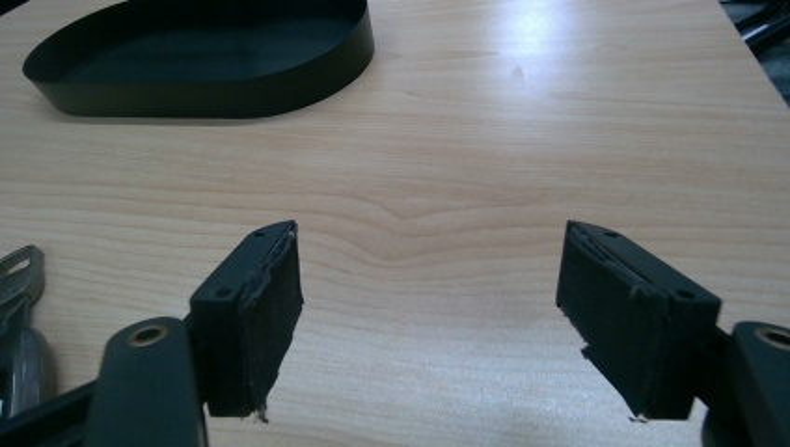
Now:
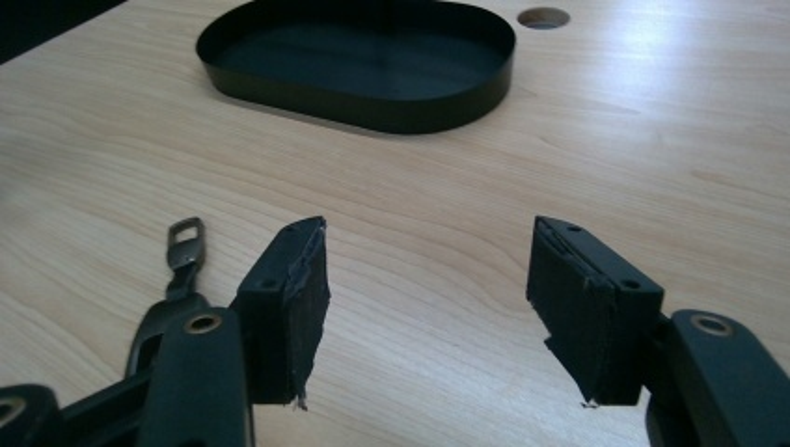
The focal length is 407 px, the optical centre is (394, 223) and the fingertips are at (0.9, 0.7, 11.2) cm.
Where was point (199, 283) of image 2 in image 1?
[35, 316]
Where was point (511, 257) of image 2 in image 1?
[385, 209]
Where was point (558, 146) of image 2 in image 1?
[424, 96]
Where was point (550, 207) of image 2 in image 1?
[422, 153]
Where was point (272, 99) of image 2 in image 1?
[121, 108]
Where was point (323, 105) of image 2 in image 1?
[176, 102]
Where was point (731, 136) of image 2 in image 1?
[580, 58]
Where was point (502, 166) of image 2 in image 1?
[371, 126]
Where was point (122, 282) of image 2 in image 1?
out of view
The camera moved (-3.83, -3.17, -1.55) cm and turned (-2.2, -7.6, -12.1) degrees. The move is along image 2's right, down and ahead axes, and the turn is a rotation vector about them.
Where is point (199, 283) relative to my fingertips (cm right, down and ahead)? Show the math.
In image 1: (35, 316)
Lens distortion: small
Without the rotation = (35, 316) rotated by (2.2, 7.6, 12.1) degrees = (114, 228)
Parallax in x = 114 − 199 = -85 px
Pixels from centre = 114 − 394 = -280 px
Depth = (focal length × move right − pixels from centre × move ahead) / parallax = (407 × (-3.83) − (-280) × (-1.55)) / (-85) = (-1558.81 − 434) / (-85) = -1992.81 / (-85) = 23.4 cm
Right of the camera = (x − centre x) × depth / focal length = (199 − 394) × 23.4 / 407 = -11.2 cm
Down from the camera = (y − centre y) × depth / focal length = (283 − 223) × 23.4 / 407 = 3.4 cm
Offset = (right, down, depth) − fingertips = (-11.2, 3.4, 23.4) − (0.9, 0.7, 11.2) = (-12.1, 2.7, 12.2) cm
Is that point where the fingertips would close? no
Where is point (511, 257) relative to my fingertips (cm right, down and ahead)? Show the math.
In image 1: (385, 209)
Lens distortion: small
Without the rotation = (385, 209) rotated by (2.2, 7.6, 12.1) degrees = (444, 197)
Parallax in x = 444 − 511 = -67 px
Pixels from centre = 444 − 394 = 50 px
Depth = (focal length × move right − pixels from centre × move ahead) / parallax = (407 × (-3.83) − 50 × (-1.55)) / (-67) = (-1558.81 − (-77.5)) / (-67) = -1481.31 / (-67) = 22.1 cm
Right of the camera = (x − centre x) × depth / focal length = (511 − 394) × 22.1 / 407 = 6.4 cm
Down from the camera = (y − centre y) × depth / focal length = (257 − 223) × 22.1 / 407 = 1.8 cm
Offset = (right, down, depth) − fingertips = (6.4, 1.8, 22.1) − (0.9, 0.7, 11.2) = (5.5, 1.1, 10.9) cm
Is that point where the fingertips would close? no
